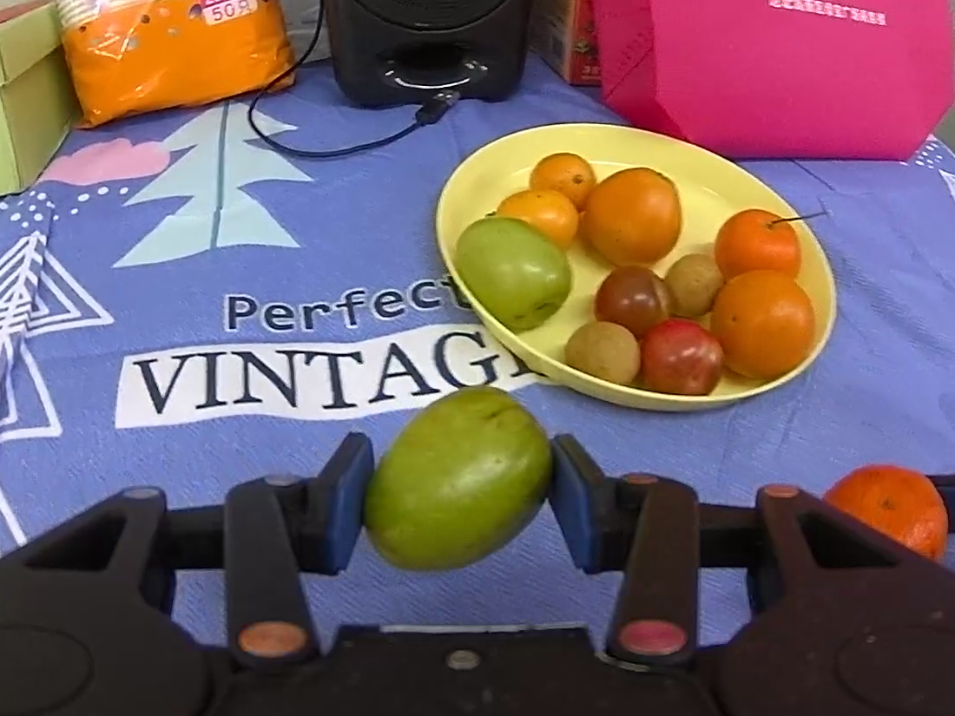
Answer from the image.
distance from camera to the yellow plate?
A. 23 cm B. 33 cm
B.
width of the green fruit at (x=462, y=478)?
A. 9 cm B. 1 cm C. 2 cm D. 5 cm
D.
Straight-line distance, the green fruit at (x=462, y=478) to the yellow plate at (x=713, y=188)?
A. 26 cm B. 41 cm
A.
